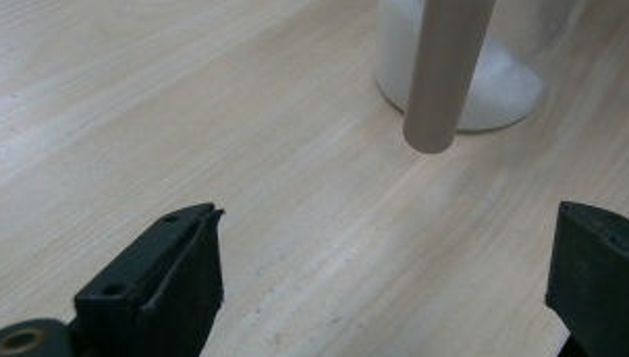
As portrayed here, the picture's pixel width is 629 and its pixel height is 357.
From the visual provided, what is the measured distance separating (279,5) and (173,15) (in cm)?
5.6

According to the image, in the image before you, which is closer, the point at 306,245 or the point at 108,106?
the point at 306,245

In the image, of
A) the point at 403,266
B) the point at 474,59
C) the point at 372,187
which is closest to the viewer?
the point at 474,59

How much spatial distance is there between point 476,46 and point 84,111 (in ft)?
0.542

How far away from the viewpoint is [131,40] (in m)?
0.235

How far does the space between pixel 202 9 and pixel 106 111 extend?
0.084m

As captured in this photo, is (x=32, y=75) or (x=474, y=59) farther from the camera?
(x=32, y=75)

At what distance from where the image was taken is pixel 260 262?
155 millimetres

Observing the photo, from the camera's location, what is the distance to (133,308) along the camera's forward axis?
0.065 meters

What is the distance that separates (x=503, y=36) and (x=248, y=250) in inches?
4.55

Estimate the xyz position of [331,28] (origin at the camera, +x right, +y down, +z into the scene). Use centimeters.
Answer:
(0.9, -7.9, 23.9)

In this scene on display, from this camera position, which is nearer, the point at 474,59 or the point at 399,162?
the point at 474,59

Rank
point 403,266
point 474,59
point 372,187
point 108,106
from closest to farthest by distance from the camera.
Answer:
1. point 474,59
2. point 403,266
3. point 372,187
4. point 108,106

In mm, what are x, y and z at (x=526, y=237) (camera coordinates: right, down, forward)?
(77, 21, 157)

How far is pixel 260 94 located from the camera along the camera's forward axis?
0.209 meters

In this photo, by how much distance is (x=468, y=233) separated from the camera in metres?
0.159

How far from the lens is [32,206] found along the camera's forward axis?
0.568 ft

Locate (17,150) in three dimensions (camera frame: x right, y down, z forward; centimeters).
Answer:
(-11.8, -1.1, 19.0)

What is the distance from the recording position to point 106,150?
18.9 centimetres

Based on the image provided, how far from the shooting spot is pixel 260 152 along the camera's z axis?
187 mm

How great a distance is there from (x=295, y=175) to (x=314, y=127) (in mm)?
27

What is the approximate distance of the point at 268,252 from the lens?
158mm

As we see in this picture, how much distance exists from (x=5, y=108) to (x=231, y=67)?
0.098 meters
